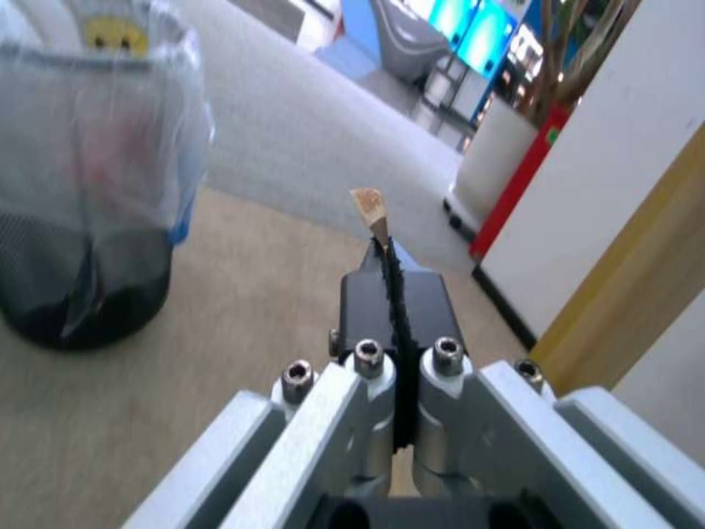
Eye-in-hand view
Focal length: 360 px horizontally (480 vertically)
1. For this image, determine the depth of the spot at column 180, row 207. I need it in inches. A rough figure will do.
16
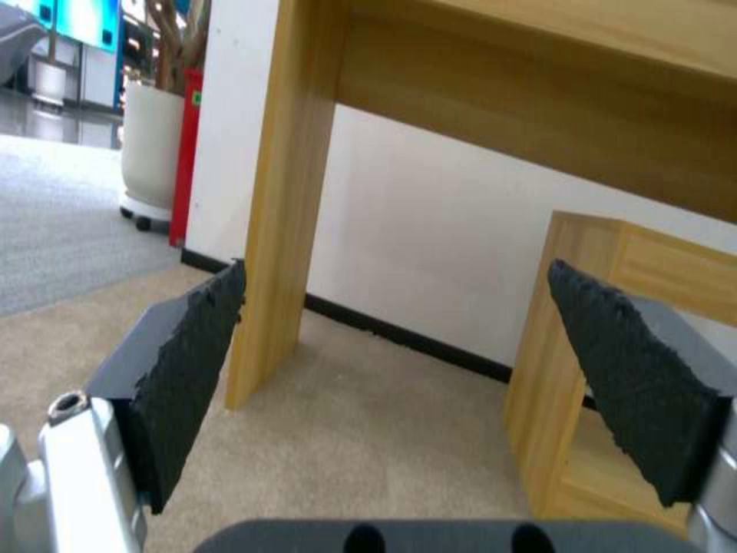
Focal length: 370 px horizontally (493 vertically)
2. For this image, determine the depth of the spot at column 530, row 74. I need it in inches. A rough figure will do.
37
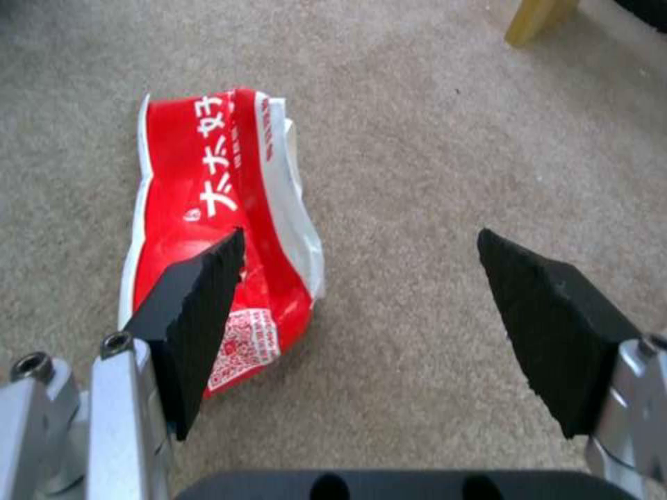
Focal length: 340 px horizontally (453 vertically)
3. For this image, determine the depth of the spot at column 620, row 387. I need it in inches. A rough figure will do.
3
